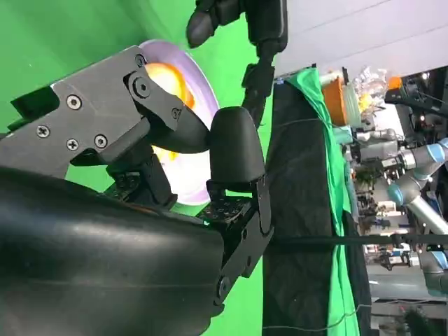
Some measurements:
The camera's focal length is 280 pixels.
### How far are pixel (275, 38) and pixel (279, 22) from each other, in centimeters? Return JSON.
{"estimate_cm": 1.5}

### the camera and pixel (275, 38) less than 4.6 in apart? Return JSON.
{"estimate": false}

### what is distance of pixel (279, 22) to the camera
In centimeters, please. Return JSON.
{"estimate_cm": 26.3}

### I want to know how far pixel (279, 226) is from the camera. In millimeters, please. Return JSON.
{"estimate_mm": 1052}

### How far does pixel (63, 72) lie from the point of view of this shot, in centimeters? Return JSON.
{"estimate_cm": 22.1}

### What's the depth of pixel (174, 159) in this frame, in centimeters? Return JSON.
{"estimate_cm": 31.0}

